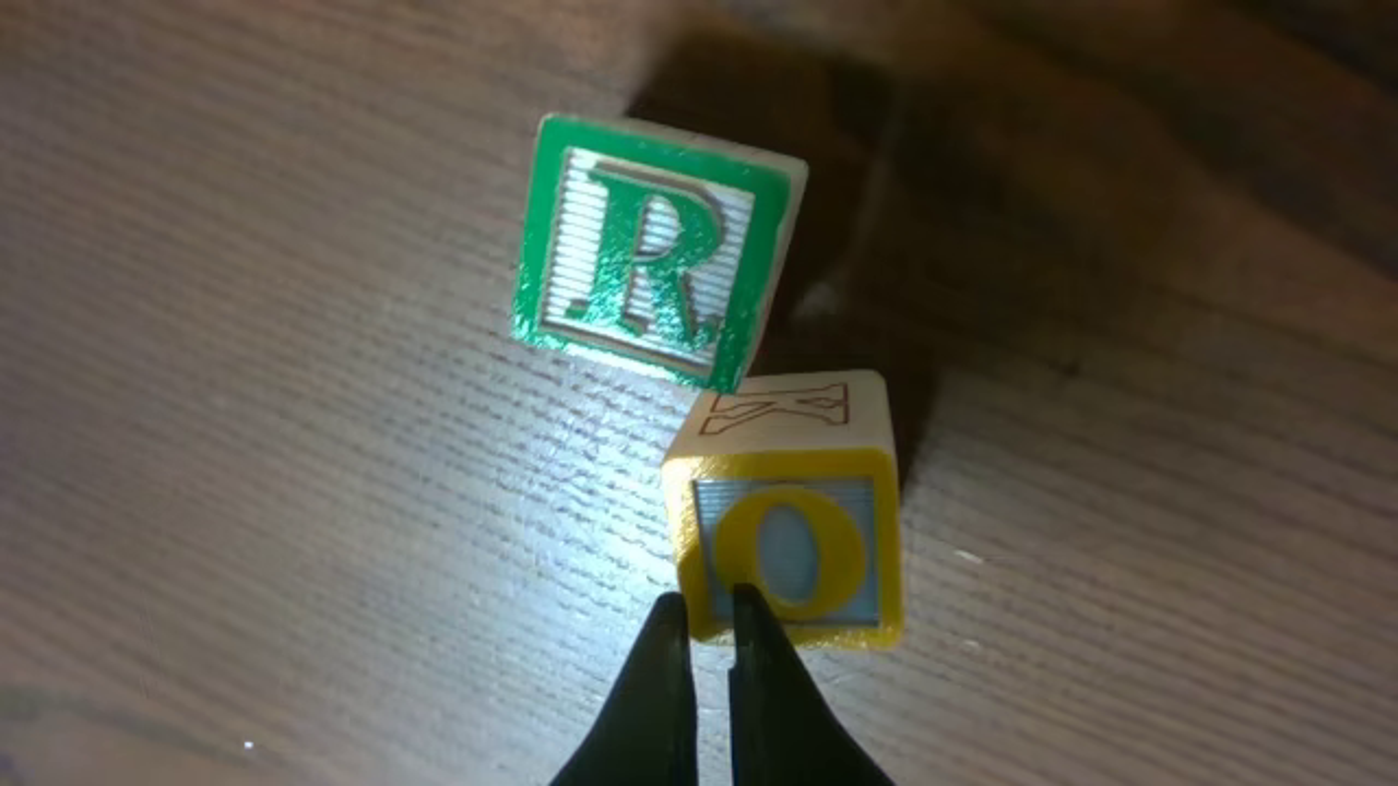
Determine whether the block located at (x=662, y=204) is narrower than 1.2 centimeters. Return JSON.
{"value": false}
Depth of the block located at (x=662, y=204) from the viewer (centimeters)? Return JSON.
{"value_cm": 8.1}
